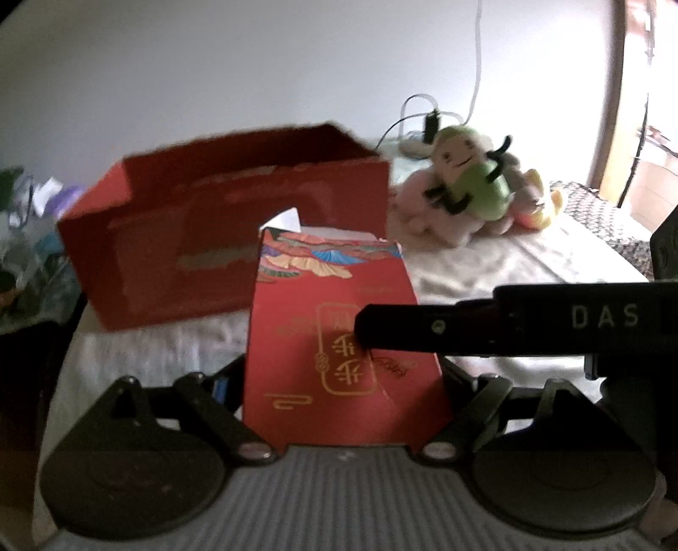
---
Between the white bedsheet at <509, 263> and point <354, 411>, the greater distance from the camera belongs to the white bedsheet at <509, 263>.
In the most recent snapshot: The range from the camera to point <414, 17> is 57.7 centimeters.
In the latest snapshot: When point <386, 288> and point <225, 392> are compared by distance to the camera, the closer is point <225, 392>.
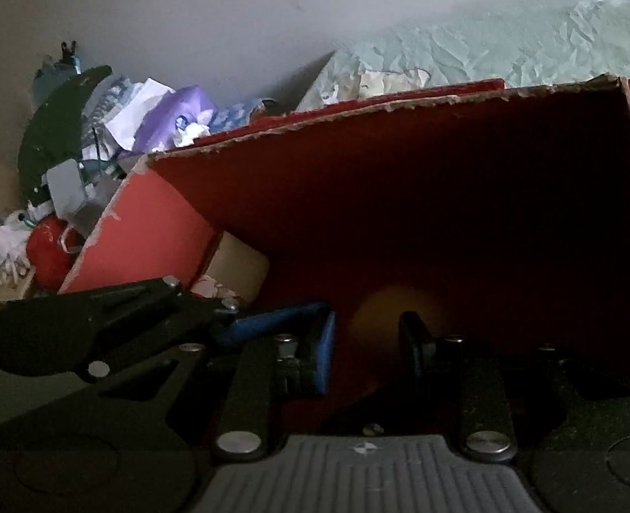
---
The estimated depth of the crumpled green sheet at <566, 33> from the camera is 33.3 centimeters.
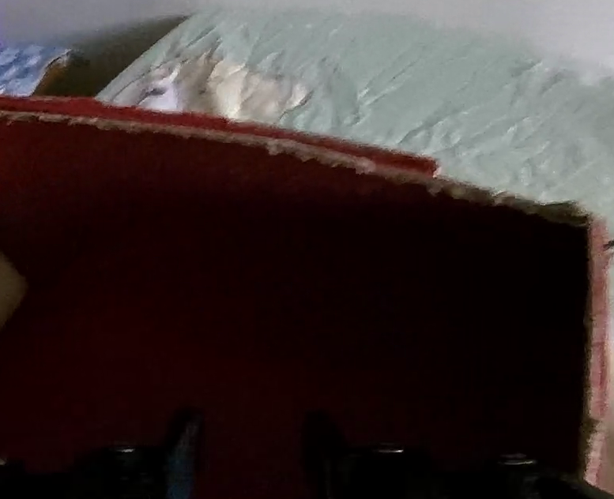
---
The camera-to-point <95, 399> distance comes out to 24.2 centimeters.
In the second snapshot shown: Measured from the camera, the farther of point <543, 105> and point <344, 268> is point <344, 268>.
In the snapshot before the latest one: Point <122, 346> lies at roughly 12.3 centimeters from the camera.
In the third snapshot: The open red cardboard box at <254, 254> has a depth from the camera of 21.4 centimeters.
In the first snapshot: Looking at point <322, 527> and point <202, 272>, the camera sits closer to point <322, 527>.
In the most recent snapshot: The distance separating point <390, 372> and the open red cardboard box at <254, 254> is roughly 7.5 centimeters.
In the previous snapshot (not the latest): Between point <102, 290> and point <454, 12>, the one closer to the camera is point <102, 290>.
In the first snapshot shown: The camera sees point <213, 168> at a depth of 36.0 centimeters.
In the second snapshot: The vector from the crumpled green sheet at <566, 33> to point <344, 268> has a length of 33.2 centimeters.
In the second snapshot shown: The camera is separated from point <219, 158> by 24.1 centimeters.
